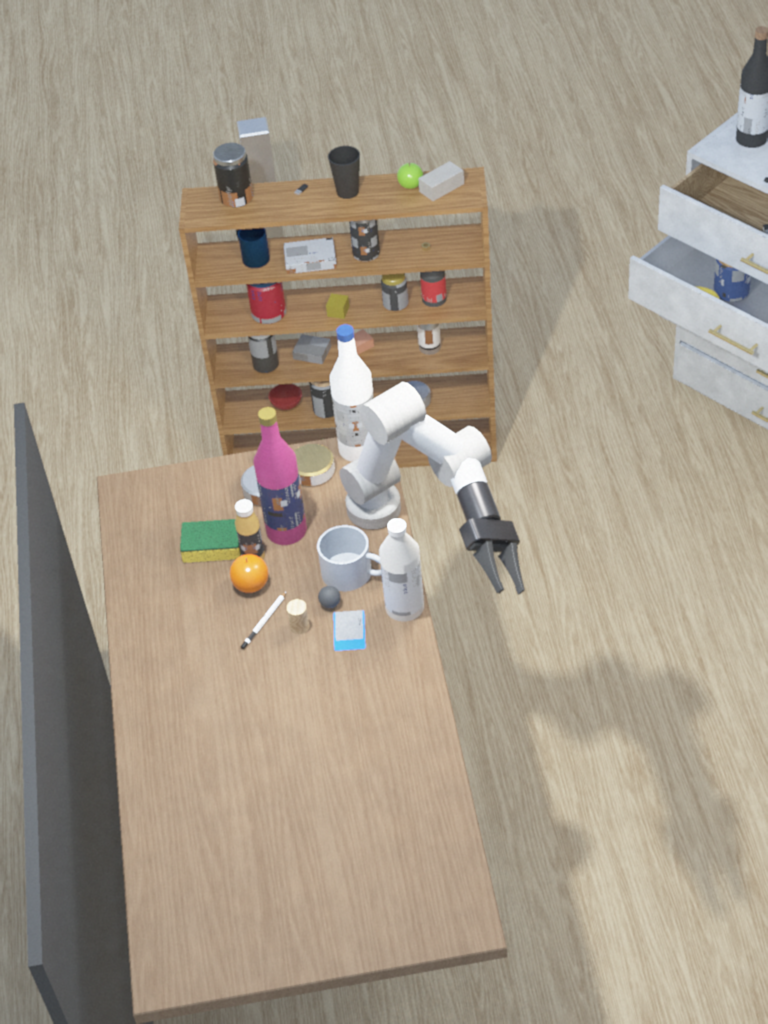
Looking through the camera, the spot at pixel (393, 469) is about 3.25 meters away.
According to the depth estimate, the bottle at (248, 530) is 3.20 meters from the camera.
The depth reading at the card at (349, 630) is 3.15 meters.
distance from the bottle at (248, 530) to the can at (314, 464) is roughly 0.24 meters
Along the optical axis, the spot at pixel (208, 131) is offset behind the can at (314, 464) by 2.41 meters.
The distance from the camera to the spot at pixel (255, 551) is 3.25 meters.
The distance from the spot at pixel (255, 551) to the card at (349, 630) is 0.24 meters.
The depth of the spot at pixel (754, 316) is 4.35 meters.
